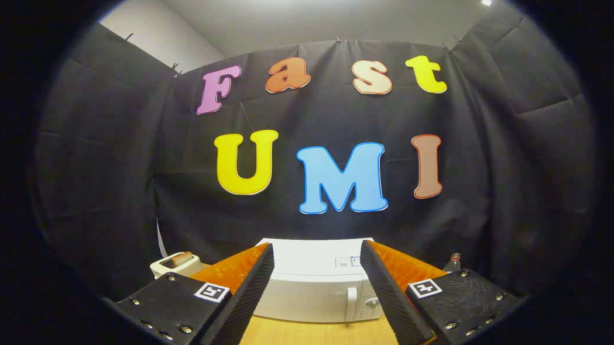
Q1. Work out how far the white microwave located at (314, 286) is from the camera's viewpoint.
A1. around 34.8 cm

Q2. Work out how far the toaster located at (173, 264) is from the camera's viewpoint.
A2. around 45.8 cm

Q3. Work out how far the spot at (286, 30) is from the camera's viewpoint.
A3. around 166.6 cm

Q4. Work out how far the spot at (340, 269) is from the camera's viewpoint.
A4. around 40.5 cm

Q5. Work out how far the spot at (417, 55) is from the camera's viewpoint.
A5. around 71.9 cm

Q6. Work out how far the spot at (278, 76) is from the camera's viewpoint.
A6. around 80.9 cm

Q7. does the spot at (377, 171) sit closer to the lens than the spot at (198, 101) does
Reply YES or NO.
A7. YES

